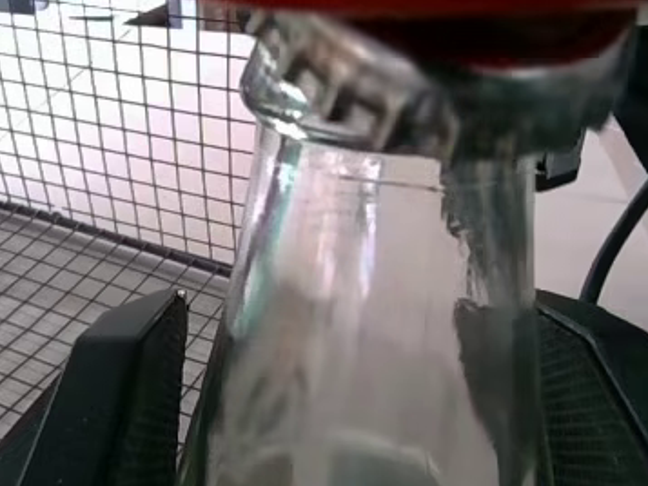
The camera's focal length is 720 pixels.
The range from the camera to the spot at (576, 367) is 7.8 cm.
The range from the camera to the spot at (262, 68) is 7.0 cm.
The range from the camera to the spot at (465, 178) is 6.9 cm.
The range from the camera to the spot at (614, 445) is 6.9 cm.
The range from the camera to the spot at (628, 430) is 6.7 cm.
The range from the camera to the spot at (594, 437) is 7.3 cm.
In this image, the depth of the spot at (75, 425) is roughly 6.6 cm.
